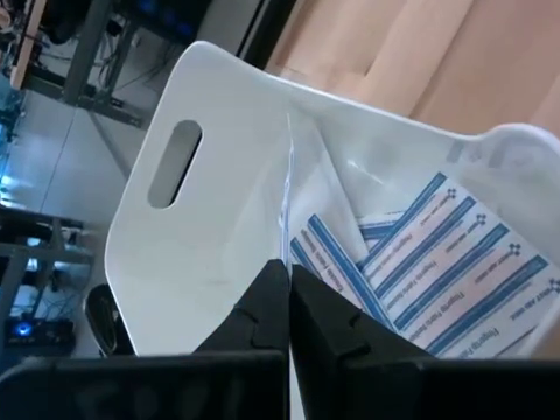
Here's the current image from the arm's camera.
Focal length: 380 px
distance from camera to pixel x=51, y=148: 450.1 cm
depth of pixel x=424, y=106: 17.6 cm
more remote of pixel x=222, y=58 and pixel x=300, y=160: Pixel x=300, y=160
Euclidean distance pixel x=424, y=106 to pixel x=51, y=148: 525.5 cm
spatial distance pixel x=23, y=152 to pixel x=300, y=160: 552.1 cm
